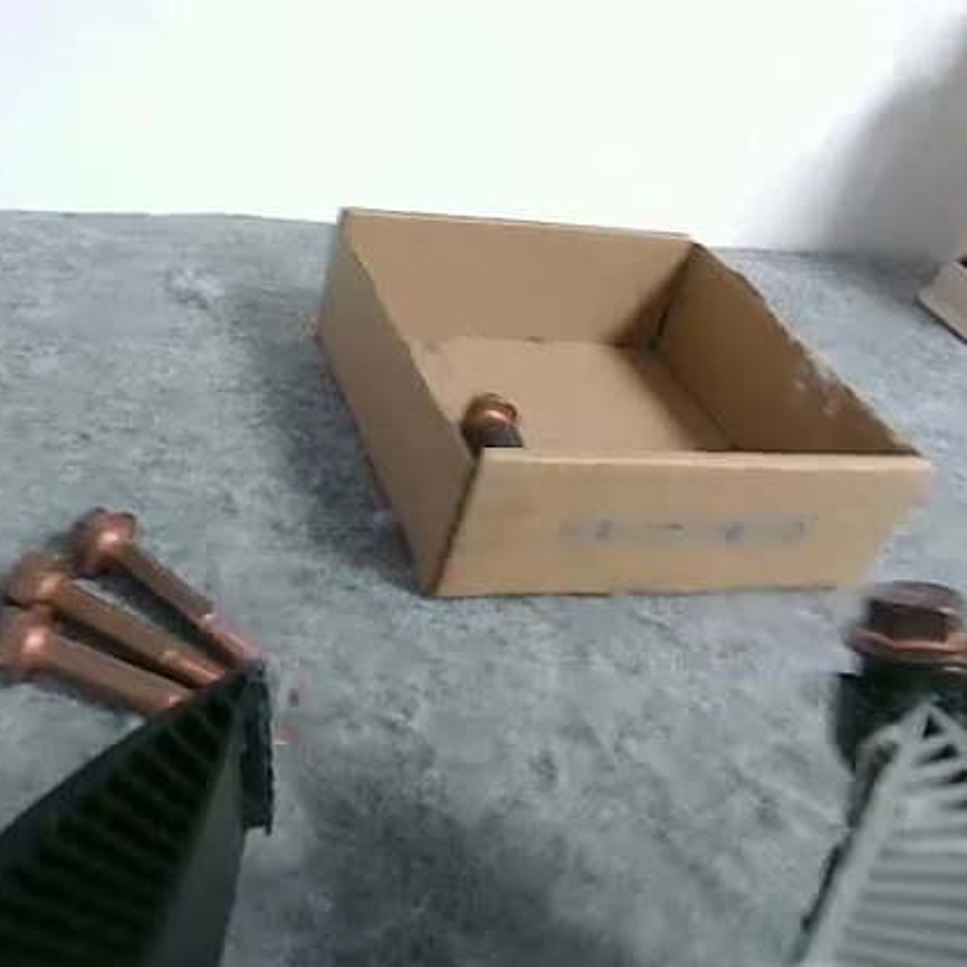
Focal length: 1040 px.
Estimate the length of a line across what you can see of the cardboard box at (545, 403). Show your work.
Physical span ~ 17.1 cm
Edges: (349, 403), (861, 403)
Span in the image = 861 - 349 = 512 px
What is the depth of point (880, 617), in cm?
15.8
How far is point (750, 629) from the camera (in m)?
0.32
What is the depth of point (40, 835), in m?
0.10
